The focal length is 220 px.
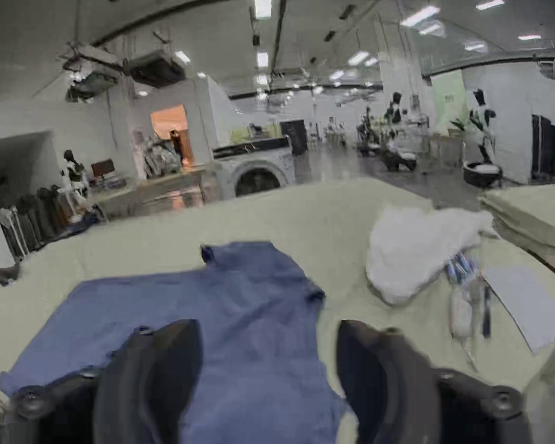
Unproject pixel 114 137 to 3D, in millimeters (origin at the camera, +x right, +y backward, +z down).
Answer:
(-4634, -4883, -2444)

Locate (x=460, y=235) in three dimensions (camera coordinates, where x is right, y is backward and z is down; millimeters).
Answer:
(450, -424, 30)

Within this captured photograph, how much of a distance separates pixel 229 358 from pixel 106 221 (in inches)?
51.12

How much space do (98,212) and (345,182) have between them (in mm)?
1448

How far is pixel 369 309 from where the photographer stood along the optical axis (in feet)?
1.081

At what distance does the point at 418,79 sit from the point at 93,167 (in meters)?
9.125

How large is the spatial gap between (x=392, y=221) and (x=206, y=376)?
577 millimetres

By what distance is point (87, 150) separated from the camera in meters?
4.019

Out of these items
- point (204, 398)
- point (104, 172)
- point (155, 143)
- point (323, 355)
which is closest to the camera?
point (204, 398)

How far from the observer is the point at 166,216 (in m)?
1.008

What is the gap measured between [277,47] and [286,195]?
658.1 centimetres

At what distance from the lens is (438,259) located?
370mm

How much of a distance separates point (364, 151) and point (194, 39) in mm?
6998

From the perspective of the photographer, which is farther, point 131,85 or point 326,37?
point 326,37

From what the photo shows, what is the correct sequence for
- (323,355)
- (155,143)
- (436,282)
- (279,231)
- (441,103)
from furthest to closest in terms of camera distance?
(441,103) → (155,143) → (279,231) → (436,282) → (323,355)

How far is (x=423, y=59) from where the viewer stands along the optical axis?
14.572 feet

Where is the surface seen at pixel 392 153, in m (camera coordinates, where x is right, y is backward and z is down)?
(2.218, -3.786, -1.319)

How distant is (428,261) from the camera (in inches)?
14.55

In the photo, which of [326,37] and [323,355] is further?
[326,37]

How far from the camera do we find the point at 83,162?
12.784ft

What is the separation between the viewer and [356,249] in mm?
504

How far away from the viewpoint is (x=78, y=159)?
374.7cm

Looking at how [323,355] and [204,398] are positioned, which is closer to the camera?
[204,398]
